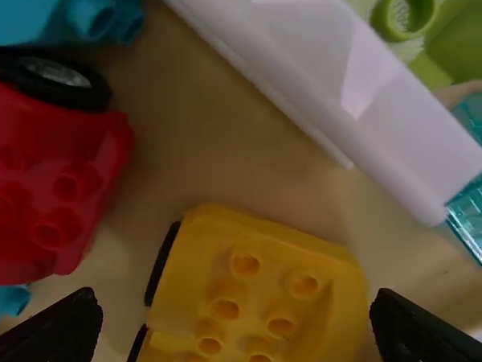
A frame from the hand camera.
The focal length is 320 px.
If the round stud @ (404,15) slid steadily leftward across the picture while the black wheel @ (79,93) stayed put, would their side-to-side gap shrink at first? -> yes
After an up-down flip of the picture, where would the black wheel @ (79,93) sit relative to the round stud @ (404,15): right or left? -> left
